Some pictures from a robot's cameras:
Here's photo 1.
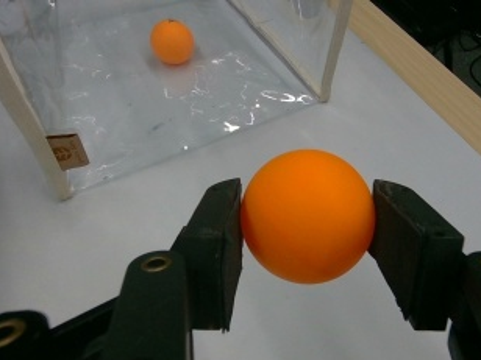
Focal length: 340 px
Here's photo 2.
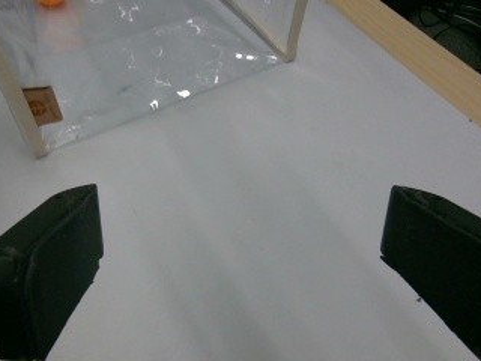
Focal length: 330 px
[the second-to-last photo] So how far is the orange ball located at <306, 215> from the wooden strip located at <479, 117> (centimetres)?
~39.0 cm

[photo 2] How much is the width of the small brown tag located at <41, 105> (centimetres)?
1.8 cm or so.

